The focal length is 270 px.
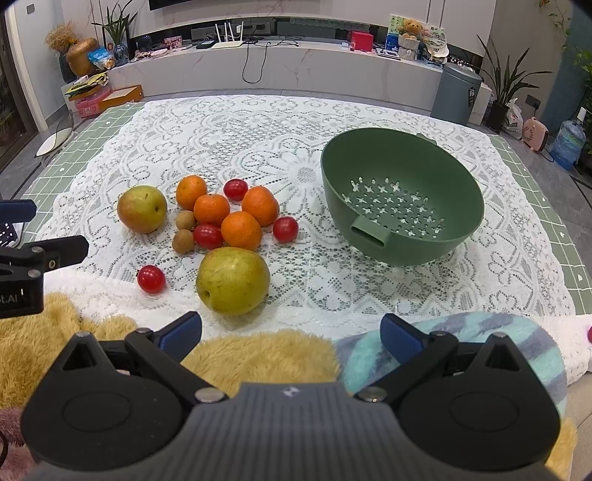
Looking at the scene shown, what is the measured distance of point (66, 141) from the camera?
40.27 inches

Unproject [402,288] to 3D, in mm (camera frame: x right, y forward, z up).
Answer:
(122, 287, -44)

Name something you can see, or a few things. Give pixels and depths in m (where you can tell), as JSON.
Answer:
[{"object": "teal striped cloth", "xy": [480, 333], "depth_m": 0.125}, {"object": "yellow fluffy cloth", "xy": [259, 351]}, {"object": "colander", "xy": [462, 178], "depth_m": 0.300}]

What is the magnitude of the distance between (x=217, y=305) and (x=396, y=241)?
16.6cm

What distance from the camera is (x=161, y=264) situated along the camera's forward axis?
0.30 metres

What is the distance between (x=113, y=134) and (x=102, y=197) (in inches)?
9.87

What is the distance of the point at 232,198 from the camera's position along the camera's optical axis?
1.170 ft

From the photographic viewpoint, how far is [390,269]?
11.87 inches

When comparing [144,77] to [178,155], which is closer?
[178,155]

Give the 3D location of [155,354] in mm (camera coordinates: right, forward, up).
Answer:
(-40, 71, -31)

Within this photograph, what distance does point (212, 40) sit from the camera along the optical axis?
1491 mm

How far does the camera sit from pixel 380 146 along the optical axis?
1.159 feet

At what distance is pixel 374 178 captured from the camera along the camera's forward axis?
385 millimetres

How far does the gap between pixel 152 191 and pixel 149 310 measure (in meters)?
0.14

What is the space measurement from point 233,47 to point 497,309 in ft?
6.21

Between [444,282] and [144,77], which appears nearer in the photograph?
[444,282]

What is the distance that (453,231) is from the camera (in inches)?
11.90

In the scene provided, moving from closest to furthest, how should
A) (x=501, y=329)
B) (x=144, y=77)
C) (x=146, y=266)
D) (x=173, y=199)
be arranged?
(x=501, y=329)
(x=146, y=266)
(x=173, y=199)
(x=144, y=77)
